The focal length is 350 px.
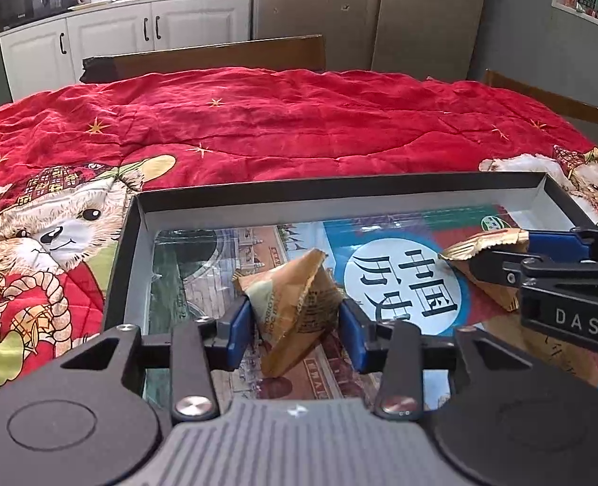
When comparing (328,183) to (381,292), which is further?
(328,183)

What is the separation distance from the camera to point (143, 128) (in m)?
0.310

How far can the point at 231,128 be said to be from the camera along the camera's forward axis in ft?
1.043

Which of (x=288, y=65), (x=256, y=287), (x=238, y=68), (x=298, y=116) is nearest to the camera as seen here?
(x=256, y=287)

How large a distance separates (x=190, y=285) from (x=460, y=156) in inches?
11.15

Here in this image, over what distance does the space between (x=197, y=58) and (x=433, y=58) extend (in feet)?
3.509

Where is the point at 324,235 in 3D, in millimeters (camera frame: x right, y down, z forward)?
(16, -5, 217)

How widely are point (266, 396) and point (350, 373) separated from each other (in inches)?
1.60

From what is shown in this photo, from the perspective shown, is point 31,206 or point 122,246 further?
point 31,206

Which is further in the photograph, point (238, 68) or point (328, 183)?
point (238, 68)

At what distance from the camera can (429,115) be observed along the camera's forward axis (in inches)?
15.10

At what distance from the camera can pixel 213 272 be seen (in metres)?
0.191

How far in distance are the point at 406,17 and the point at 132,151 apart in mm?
1234

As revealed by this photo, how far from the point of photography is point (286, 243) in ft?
0.687

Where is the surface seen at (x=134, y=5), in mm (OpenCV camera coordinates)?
(-743, -1048, 1177)

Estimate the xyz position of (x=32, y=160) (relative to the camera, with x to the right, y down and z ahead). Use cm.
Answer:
(-26.3, -7.6, 26.6)

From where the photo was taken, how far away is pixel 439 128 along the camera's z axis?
14.34 inches

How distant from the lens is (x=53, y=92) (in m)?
0.353

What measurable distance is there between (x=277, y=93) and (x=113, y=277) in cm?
30.8

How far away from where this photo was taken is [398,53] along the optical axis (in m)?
1.181

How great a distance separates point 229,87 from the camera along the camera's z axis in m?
0.377

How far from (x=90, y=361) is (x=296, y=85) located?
1.318 ft

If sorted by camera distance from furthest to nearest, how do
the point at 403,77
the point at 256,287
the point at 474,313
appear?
the point at 403,77 → the point at 474,313 → the point at 256,287
